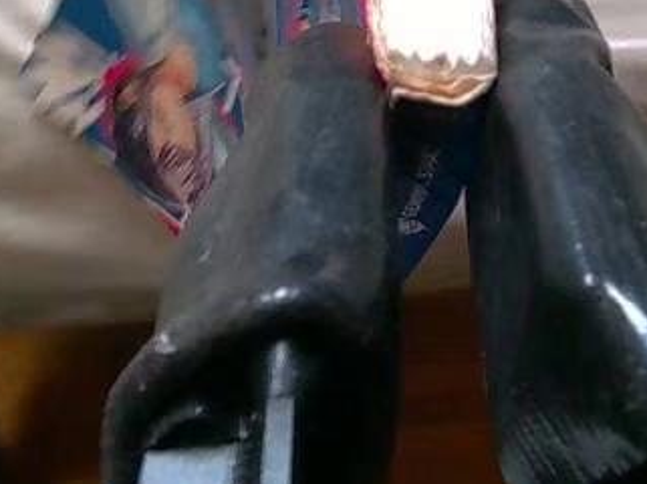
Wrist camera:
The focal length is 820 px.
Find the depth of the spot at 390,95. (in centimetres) 7 centimetres
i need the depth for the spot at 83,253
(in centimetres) 36 centimetres
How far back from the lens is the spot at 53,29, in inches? 11 inches
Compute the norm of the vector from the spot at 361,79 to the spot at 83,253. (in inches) 12 inches
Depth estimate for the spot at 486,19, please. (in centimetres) 7 centimetres
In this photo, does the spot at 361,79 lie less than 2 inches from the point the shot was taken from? no
